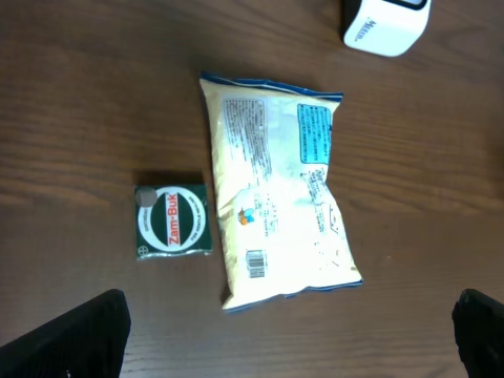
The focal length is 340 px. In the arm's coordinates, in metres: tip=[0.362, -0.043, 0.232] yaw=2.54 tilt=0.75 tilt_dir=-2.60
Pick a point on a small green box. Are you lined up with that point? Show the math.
Small green box: at (172, 206)
Going straight down, the gripper lands at: (193, 275)
Error right in the image ~ -0.024 m
Error up in the image ~ 0.060 m
Image right, in the arm's axes = (cos(yaw), sin(yaw)) = (cos(2.54), sin(2.54)) = (-0.824, 0.566)
Image up, in the arm's axes = (-sin(yaw), cos(yaw)) = (-0.566, -0.824)
Move = error right * image right + error up * image up = -0.024 * (-0.824, 0.566) + 0.060 * (-0.566, -0.824) = (-0.014, -0.063) m
New position = tip + move = (0.362, -0.043) + (-0.014, -0.063) = (0.348, -0.106) m
Length of the move = sqrt((-0.014)**2 + (-0.063)**2) = 0.065 m
Lined up (within 0.02 m)? 0.065 >= 0.02, so no
